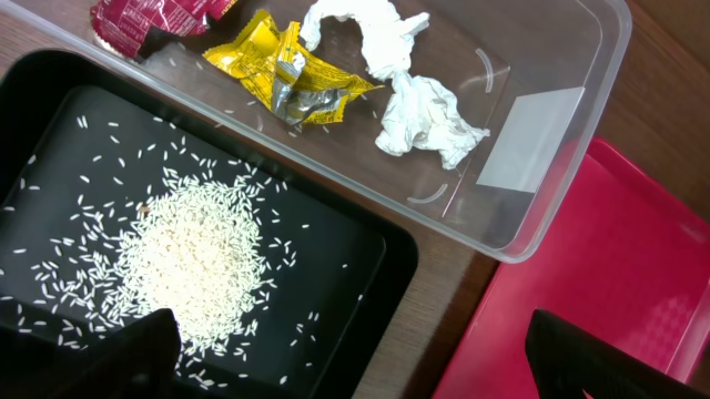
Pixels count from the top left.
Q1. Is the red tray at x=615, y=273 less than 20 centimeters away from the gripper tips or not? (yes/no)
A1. no

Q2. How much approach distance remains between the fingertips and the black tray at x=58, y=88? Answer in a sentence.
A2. The along-axis distance from the fingertips to the black tray at x=58, y=88 works out to 15.7 centimeters.

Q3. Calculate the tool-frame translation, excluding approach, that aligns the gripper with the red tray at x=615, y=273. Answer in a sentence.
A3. To center the red tray at x=615, y=273 on the tool axis, the gripper moves 27.3 centimeters to the right and 16.2 centimeters down.

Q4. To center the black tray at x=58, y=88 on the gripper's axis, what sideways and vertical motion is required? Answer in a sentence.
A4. In the gripper's frame, pointing the fingers straight at the black tray at x=58, y=88 calls for a shift of 18.3 centimeters to the left and 3.8 centimeters up.

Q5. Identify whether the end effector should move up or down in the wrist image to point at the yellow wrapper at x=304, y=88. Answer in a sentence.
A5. In the gripper's camera frame, the direction toward the yellow wrapper at x=304, y=88 is up.

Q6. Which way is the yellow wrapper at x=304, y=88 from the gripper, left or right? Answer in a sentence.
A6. Compared with the jaws, the yellow wrapper at x=304, y=88 is off to the left.

